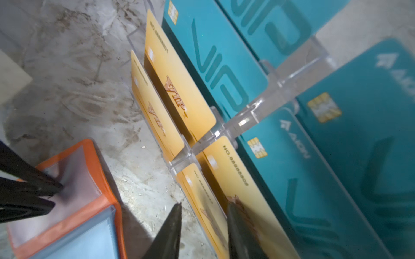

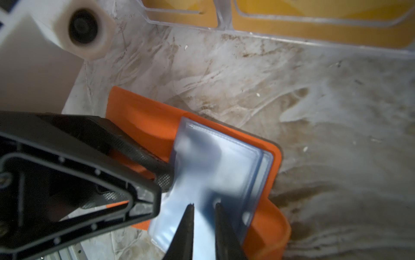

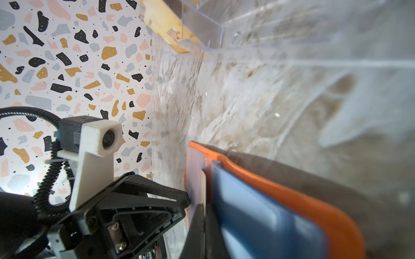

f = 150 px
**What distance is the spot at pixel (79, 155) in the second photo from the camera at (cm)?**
Judging by eye, the spot at pixel (79, 155) in the second photo is 6.7 cm from the camera.

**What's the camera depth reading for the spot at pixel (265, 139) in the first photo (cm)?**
The distance between the lens and the spot at pixel (265, 139) in the first photo is 7.6 cm.

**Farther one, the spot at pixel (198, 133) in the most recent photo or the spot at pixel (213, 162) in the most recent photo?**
Of the spot at pixel (198, 133) in the most recent photo and the spot at pixel (213, 162) in the most recent photo, the more remote from the camera is the spot at pixel (198, 133) in the most recent photo.

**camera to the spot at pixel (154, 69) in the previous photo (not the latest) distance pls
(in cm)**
The estimated depth of the spot at pixel (154, 69) in the previous photo (not the latest) from the camera is 14.6 cm.

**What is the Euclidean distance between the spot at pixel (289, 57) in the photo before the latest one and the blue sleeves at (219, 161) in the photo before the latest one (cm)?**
The spot at pixel (289, 57) in the photo before the latest one and the blue sleeves at (219, 161) in the photo before the latest one sit about 7.4 cm from each other.

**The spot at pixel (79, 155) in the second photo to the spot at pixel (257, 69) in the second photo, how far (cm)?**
Going straight from the spot at pixel (79, 155) in the second photo to the spot at pixel (257, 69) in the second photo covers 10.9 cm.

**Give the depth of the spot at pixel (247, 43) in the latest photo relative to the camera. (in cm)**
The estimated depth of the spot at pixel (247, 43) in the latest photo from the camera is 8.2 cm.

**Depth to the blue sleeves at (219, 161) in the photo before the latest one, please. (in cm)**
The camera depth at the blue sleeves at (219, 161) in the photo before the latest one is 9.8 cm.

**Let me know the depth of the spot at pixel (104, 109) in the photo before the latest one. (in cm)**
In camera coordinates, the spot at pixel (104, 109) in the photo before the latest one has a depth of 19.0 cm.

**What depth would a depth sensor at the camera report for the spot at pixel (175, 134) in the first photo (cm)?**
The range from the camera to the spot at pixel (175, 134) in the first photo is 10.9 cm.

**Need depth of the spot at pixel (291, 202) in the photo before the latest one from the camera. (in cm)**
Along the camera's viewing axis, the spot at pixel (291, 202) in the photo before the latest one is 8.3 cm out.

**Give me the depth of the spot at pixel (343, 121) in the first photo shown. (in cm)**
The estimated depth of the spot at pixel (343, 121) in the first photo shown from the camera is 6.0 cm.

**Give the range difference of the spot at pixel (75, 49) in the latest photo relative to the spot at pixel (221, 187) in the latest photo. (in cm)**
Relative to the spot at pixel (221, 187) in the latest photo, the spot at pixel (75, 49) in the latest photo is further back by 44.3 cm.

